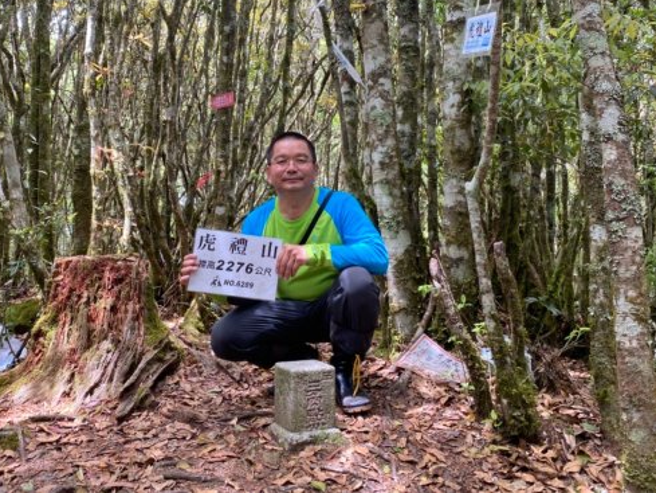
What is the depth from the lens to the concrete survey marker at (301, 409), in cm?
247.9
